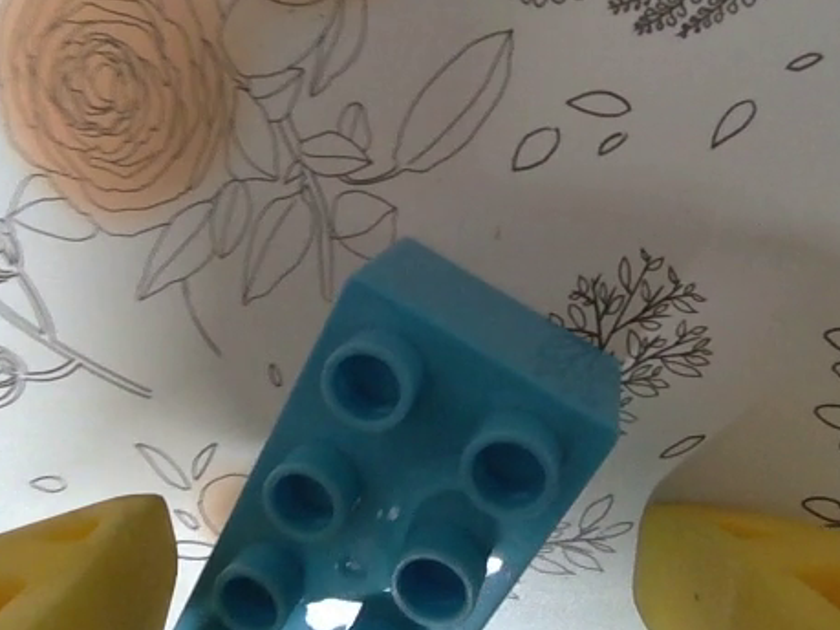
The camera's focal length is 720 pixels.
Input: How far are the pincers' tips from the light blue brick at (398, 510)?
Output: 1.9 centimeters
